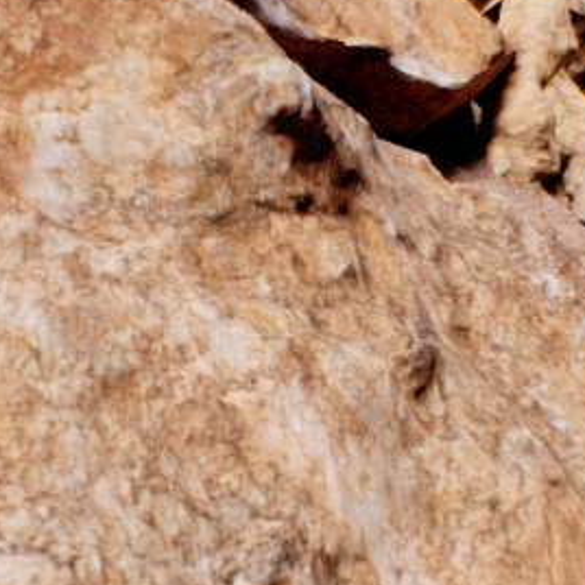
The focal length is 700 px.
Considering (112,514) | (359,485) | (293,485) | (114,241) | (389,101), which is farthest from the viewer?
(389,101)

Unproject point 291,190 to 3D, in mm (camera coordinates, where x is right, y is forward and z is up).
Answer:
(35, 21107, 3100)

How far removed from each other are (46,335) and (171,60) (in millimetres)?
10556

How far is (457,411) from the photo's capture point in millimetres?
20135

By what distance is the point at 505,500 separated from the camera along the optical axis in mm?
17756

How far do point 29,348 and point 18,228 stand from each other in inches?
134

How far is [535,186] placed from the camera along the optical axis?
40.6 metres

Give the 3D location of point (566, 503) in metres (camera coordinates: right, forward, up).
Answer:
(7.48, 18.57, -5.69)

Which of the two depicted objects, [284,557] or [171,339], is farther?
[171,339]

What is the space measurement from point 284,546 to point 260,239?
918 cm

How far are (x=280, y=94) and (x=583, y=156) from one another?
101 ft

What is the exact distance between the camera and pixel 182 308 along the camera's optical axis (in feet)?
56.5

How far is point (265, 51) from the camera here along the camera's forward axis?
79.0 feet

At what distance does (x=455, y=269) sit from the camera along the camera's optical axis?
26.0m

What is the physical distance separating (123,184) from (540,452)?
13606 mm

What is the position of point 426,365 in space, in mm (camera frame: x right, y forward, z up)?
(3994, 20281, -2113)

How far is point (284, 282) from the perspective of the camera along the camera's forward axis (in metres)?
19.9

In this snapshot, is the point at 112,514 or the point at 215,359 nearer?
the point at 112,514

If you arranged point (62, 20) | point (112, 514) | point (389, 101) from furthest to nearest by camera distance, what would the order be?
point (389, 101) > point (62, 20) > point (112, 514)

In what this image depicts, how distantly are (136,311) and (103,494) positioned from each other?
16.1 feet

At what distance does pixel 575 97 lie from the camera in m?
45.6

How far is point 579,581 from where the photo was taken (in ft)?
57.0

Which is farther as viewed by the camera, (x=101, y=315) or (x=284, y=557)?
(x=101, y=315)
